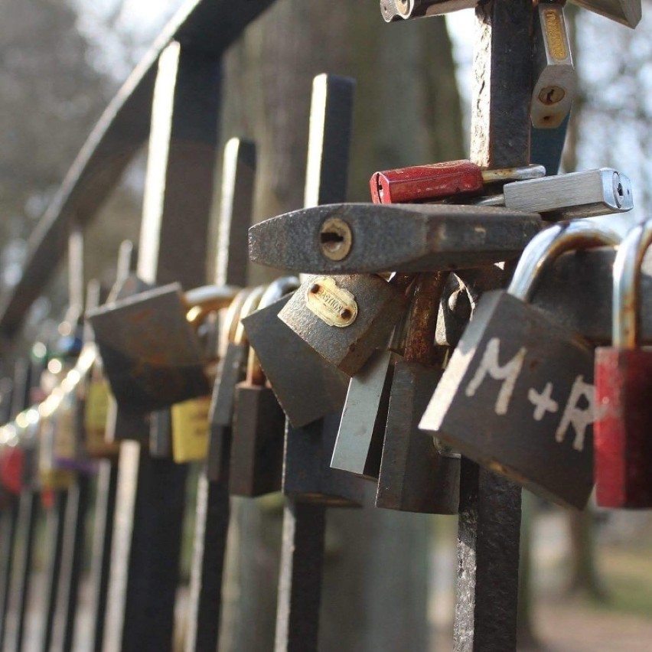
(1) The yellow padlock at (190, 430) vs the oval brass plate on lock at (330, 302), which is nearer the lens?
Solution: oval brass plate on lock
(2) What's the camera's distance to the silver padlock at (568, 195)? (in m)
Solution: 0.34
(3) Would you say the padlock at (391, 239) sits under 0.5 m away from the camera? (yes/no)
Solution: Yes
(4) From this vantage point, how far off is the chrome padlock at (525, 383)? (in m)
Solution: 0.31
